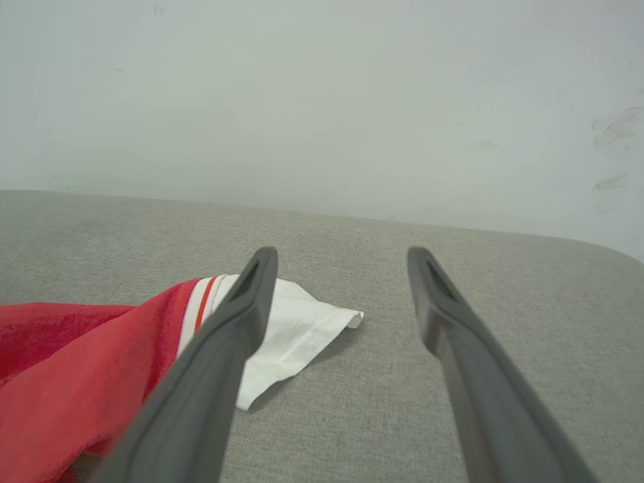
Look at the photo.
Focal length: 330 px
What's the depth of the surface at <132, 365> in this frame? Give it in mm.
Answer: 196 mm
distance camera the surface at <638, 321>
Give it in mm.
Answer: 276 mm
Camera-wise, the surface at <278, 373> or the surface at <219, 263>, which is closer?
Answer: the surface at <278, 373>
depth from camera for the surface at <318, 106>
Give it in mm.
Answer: 537 mm
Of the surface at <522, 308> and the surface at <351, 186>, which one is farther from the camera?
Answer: the surface at <351, 186>
